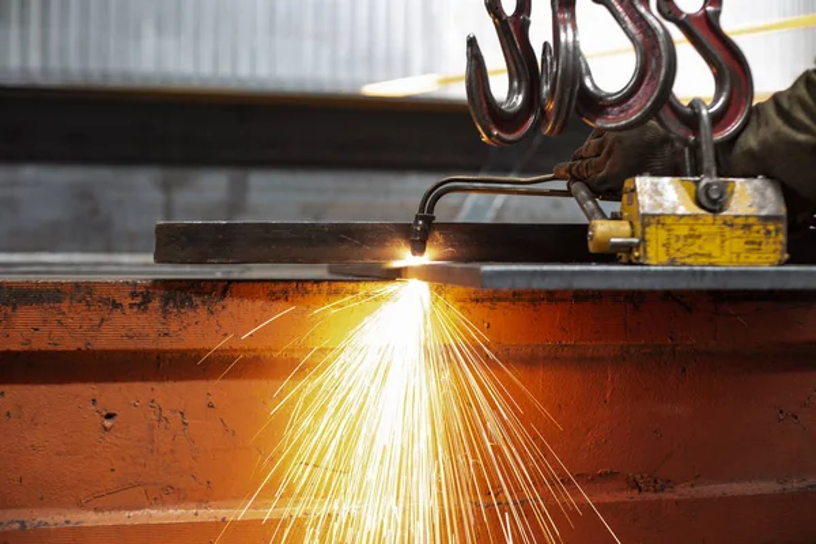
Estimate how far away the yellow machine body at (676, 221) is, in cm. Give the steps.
Opposite edges: (589, 221), (787, 220)
True span ≈ 33.6 cm
Apparent span = √((787 − 589)² + (221 − 220)²) = 198 px
Focal length ≈ 710 px
Depth = focal length × true span ÷ apparent span = 710 × 33.6 ÷ 198 = 120.5 cm
